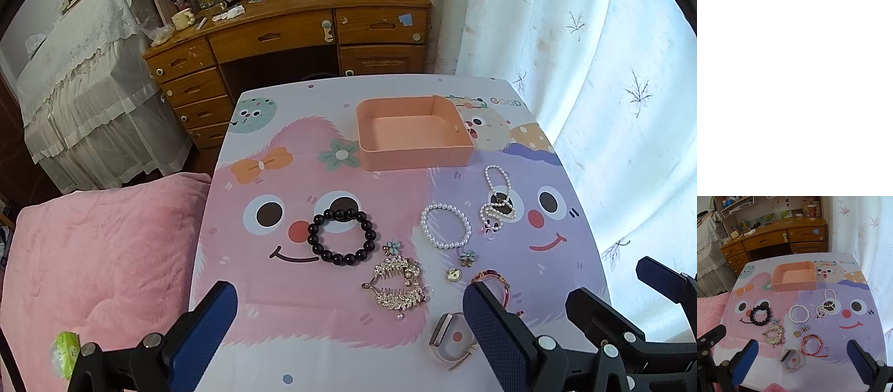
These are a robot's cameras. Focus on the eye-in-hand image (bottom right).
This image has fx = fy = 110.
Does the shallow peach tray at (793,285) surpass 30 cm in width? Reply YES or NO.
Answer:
NO
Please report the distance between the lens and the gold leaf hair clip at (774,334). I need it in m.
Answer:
Roughly 0.343 m
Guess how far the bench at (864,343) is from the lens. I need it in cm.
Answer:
Roughly 28.9 cm
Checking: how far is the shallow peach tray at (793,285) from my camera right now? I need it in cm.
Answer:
Roughly 40.0 cm
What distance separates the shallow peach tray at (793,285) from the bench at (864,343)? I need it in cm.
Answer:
Roughly 32.1 cm
